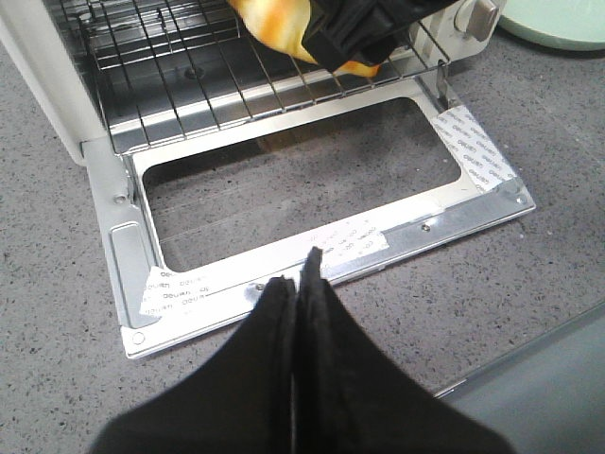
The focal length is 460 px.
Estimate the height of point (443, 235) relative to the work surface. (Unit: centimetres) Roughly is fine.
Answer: 3 cm
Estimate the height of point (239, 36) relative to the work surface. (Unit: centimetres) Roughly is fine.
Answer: 4 cm
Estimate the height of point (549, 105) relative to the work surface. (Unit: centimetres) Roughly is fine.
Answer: 0 cm
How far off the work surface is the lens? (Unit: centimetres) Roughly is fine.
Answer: 30 cm
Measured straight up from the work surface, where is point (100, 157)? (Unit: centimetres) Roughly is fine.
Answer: 4 cm
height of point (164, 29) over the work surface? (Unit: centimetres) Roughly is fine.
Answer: 4 cm
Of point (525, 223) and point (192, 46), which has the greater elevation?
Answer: point (192, 46)
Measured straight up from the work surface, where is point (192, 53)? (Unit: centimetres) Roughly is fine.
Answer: 4 cm
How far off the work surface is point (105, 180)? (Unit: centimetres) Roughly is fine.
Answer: 4 cm
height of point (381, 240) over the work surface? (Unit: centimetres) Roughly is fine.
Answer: 4 cm
